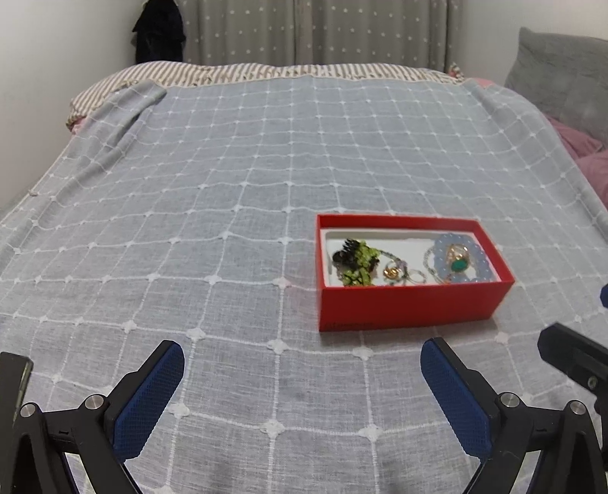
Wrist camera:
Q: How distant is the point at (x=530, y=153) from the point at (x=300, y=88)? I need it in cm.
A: Looks like 66.4 centimetres.
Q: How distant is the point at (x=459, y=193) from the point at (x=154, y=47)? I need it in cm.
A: Looks like 251.2 centimetres.
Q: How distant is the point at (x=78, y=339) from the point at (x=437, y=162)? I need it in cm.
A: Looks like 67.8 centimetres.
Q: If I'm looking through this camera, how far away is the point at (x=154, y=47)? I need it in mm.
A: The camera is 1583 millimetres from the point at (x=154, y=47).
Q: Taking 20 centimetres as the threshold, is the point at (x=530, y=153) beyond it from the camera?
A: Yes
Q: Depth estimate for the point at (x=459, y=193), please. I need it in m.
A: About 0.433 metres from the camera.
